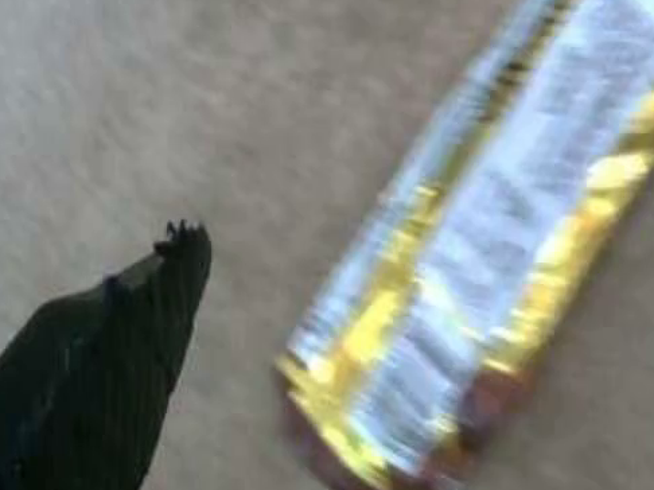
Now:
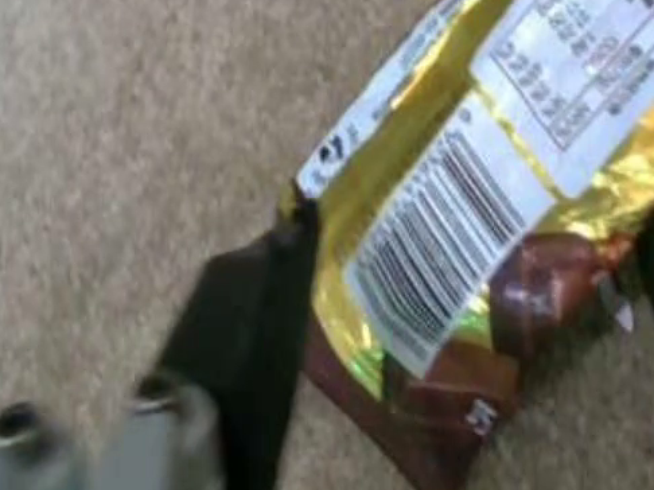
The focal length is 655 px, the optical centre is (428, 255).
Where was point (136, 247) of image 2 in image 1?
[104, 257]
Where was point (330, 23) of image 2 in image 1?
[250, 117]
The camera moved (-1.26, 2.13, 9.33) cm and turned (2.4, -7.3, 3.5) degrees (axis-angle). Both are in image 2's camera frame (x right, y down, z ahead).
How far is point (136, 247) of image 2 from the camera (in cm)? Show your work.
In image 1: (104, 257)
Lens distortion: small
With the camera's turn undone = (104, 257) rotated by (-2.4, 7.3, -3.5) degrees = (203, 300)
Disparity in x = 203 - 136 = 67 px
Pixels from centre = 203 - 428 = -225 px
Depth = (focal length * move right - pixels from centre * move ahead) / disparity = (655 * (-1.26) - (-225) * 9.33) / 67 = (-825.3 - (-2099.25)) / 67 = 1273.95 / 67 = 19.0 cm
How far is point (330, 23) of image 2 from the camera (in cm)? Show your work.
In image 1: (250, 117)
Lens distortion: small, but non-square pixels can throw off triangulation
Estimated depth ≈ 18.2 cm
